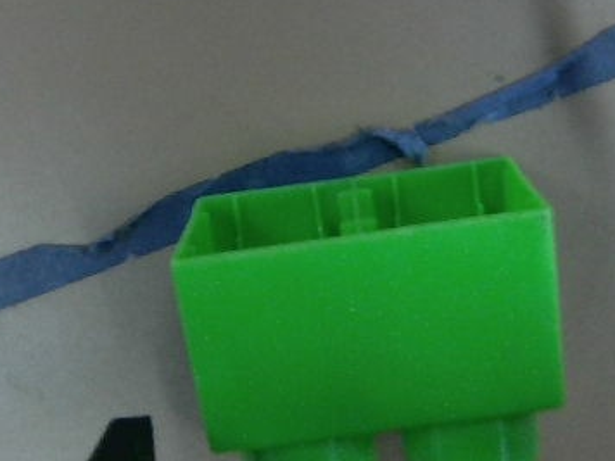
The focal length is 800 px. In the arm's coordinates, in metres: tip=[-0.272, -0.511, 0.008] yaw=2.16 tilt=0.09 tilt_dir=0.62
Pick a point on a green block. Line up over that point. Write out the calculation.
Green block: at (374, 323)
Where the gripper would land: (396, 437)
Error right in the image ~ -0.006 m
Error up in the image ~ 0.033 m
Image right, in the arm's axes = (cos(yaw), sin(yaw)) = (cos(2.16), sin(2.16)) = (-0.556, 0.831)
Image up, in the arm's axes = (-sin(yaw), cos(yaw)) = (-0.831, -0.556)
Move = error right * image right + error up * image up = -0.006 * (-0.556, 0.831) + 0.033 * (-0.831, -0.556) = (-0.024, -0.023) m
Goal = tip + move = (-0.272, -0.511) + (-0.024, -0.023) = (-0.296, -0.534) m
Distance to move = sqrt((-0.024)**2 + (-0.023)**2) = 0.033 m
Lined up before the move (within 0.02 m)? 0.033 >= 0.02, so no
